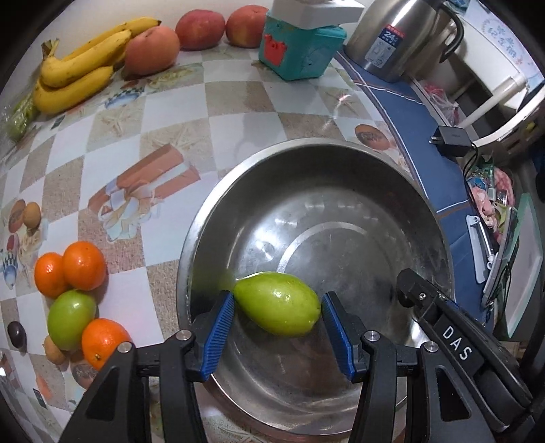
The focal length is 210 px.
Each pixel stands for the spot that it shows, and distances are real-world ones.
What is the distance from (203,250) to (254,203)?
5.1 cm

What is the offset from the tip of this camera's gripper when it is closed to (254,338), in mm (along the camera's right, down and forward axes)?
(-14, 34, 3)

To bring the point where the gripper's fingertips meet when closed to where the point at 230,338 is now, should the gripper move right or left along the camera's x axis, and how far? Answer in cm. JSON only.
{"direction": "left", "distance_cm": 3.0}

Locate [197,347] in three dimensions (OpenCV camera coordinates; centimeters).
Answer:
(-2.9, 4.0, 6.7)

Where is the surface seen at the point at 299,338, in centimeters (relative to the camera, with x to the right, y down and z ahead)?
(1.7, 7.3, 14.2)

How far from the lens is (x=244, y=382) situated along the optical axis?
11.3 cm

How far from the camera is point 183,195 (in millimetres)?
145

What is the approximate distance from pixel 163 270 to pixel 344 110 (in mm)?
253

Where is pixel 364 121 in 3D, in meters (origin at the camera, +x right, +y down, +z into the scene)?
(0.109, -0.147, 0.212)

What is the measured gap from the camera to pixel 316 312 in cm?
11.0

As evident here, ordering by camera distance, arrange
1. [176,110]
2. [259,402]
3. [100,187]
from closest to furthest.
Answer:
1. [259,402]
2. [100,187]
3. [176,110]

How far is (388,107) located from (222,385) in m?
0.382

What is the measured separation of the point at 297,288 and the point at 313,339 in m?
0.061

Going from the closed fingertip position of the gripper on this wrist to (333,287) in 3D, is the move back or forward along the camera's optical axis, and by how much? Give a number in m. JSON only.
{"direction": "forward", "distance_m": 0.026}

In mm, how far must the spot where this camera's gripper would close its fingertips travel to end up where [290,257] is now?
34

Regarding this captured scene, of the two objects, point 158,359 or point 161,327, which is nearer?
point 158,359

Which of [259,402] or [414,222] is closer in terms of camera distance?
[259,402]

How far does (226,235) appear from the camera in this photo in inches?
5.16

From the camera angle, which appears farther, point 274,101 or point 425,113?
point 425,113

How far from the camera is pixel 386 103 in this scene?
24.3 centimetres

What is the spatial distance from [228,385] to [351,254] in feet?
0.442

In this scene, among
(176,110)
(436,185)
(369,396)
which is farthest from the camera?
(436,185)

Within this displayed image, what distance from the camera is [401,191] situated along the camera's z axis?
0.547 ft

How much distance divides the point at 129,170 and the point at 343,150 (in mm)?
180

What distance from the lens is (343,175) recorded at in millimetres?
168

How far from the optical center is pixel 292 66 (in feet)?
0.592

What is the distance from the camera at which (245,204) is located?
0.138m
